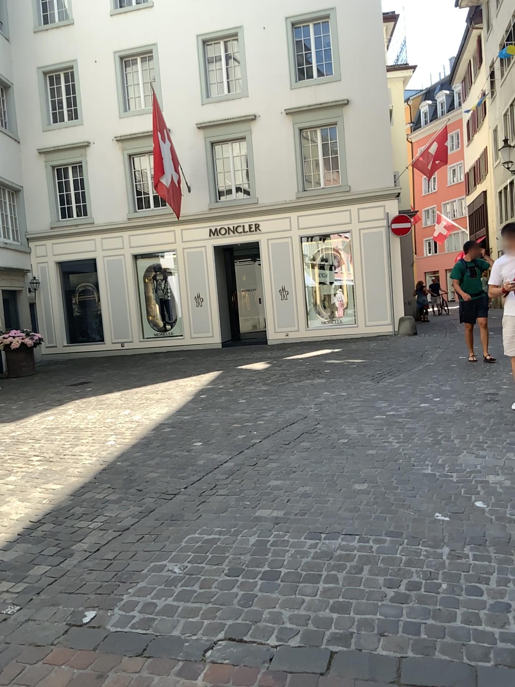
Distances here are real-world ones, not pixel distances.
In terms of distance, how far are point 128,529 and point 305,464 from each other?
1514 mm

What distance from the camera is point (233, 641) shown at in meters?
2.24

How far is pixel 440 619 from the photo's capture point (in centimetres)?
225

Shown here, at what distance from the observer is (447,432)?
480cm

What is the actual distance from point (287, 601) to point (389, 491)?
139 centimetres

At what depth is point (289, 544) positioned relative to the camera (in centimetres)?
301

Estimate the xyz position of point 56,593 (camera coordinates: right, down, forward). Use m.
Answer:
(-0.98, 1.22, 2.78)

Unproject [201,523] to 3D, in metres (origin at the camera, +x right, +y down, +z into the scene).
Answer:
(-0.34, 1.09, 3.44)

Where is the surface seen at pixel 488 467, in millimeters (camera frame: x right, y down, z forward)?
(1560, 852, 3895)

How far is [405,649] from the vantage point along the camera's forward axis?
209 centimetres

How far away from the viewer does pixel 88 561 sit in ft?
10.1

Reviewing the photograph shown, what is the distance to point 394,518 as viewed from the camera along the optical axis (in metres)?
3.23

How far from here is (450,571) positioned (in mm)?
2605

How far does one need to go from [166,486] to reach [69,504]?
681mm

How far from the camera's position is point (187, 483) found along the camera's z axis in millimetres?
4258
